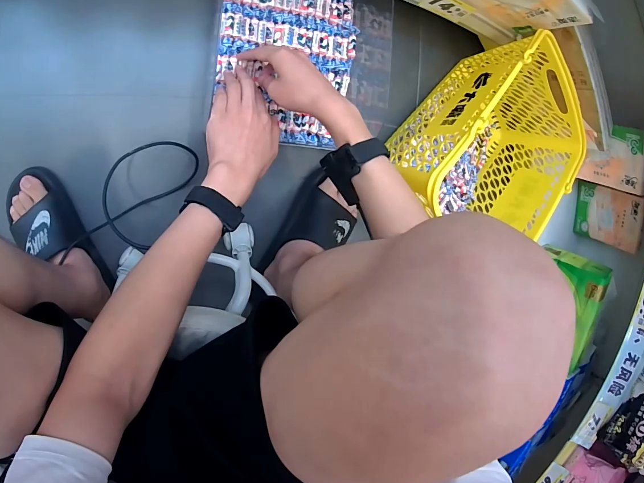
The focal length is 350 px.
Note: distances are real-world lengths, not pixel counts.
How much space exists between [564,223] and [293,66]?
0.900 m

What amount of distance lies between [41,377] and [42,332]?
0.040 metres

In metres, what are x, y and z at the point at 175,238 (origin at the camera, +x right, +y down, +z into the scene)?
(-0.138, -0.003, 0.313)

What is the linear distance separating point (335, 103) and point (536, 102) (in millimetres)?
541

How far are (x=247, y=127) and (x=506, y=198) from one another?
1.836 ft

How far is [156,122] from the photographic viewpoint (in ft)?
1.557

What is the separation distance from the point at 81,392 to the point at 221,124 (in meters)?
0.325

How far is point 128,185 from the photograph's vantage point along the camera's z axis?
49.2 centimetres

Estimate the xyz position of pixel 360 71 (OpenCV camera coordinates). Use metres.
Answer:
(0.073, -0.284, 0.542)

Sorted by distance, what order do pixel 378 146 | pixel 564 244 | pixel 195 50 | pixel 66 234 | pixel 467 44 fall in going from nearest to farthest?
pixel 378 146, pixel 66 234, pixel 195 50, pixel 467 44, pixel 564 244

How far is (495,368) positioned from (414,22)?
0.736 metres

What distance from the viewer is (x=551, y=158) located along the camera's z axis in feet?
2.101

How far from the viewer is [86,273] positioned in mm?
402

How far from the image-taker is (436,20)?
2.063ft

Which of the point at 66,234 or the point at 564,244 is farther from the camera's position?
the point at 564,244

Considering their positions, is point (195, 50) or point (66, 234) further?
point (195, 50)

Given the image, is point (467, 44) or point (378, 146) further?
point (467, 44)

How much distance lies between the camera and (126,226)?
510 millimetres

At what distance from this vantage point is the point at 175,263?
300mm

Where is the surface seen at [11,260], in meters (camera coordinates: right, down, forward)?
(-0.255, 0.020, 0.206)

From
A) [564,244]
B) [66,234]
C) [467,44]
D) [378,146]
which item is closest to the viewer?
[378,146]

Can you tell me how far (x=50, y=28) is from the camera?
356 millimetres

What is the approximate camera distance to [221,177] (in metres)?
0.364
